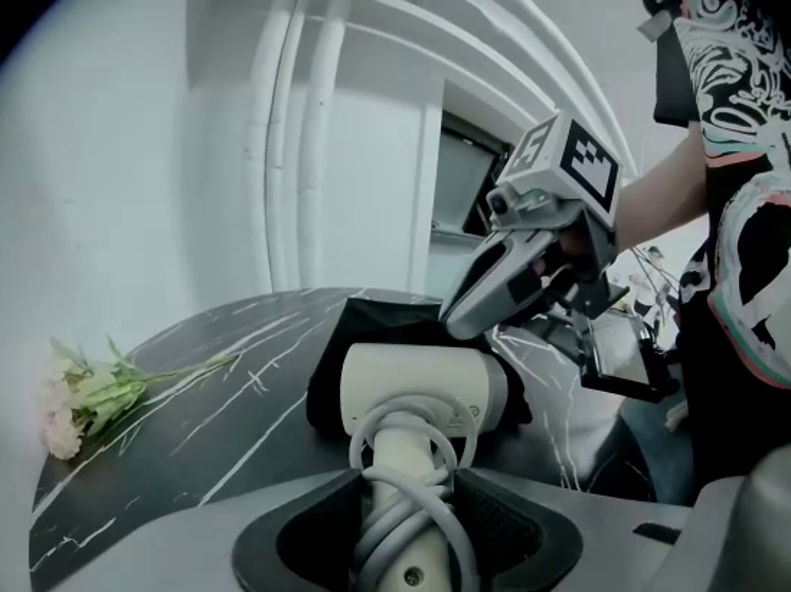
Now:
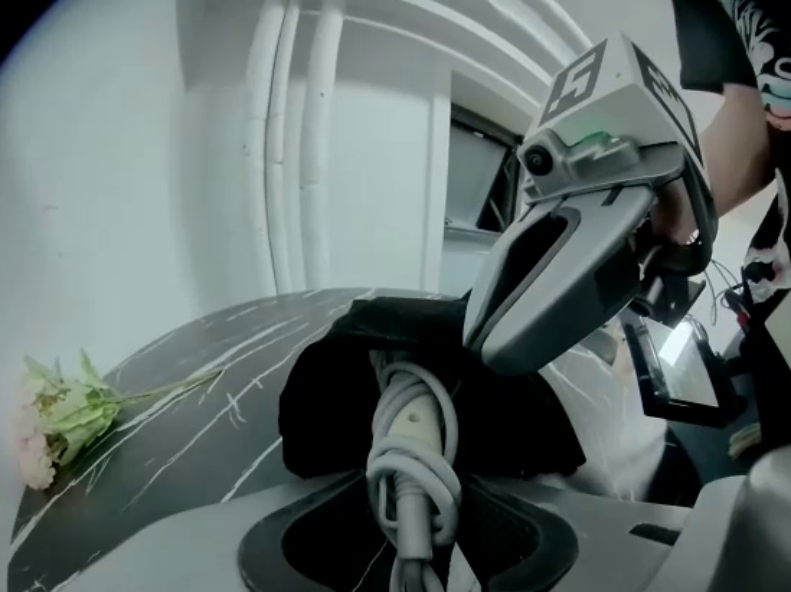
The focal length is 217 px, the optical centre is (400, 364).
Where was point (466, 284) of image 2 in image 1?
[444, 288]
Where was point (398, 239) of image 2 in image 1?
[387, 242]
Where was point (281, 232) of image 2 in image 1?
[279, 233]
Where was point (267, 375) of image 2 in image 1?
[281, 357]
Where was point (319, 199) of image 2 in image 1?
[315, 203]
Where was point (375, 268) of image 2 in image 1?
[365, 269]
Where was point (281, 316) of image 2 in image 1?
[283, 311]
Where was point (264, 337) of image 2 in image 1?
[272, 329]
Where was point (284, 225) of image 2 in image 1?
[282, 227]
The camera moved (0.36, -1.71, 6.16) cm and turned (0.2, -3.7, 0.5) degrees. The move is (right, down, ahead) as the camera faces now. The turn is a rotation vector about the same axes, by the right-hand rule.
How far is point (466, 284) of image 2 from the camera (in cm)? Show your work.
Same point in image 1: (444, 288)
Lens distortion: small
With the camera's turn undone = (444, 288) rotated by (-0.2, 3.7, -0.5) degrees = (458, 287)
Shift in x = 458 - 466 = -8 px, too small to triangulate
Estimated depth: about 160.4 cm
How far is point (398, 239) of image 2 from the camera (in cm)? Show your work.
Same point in image 1: (387, 242)
Lens distortion: too large to triangulate
Estimated depth: about 89.1 cm
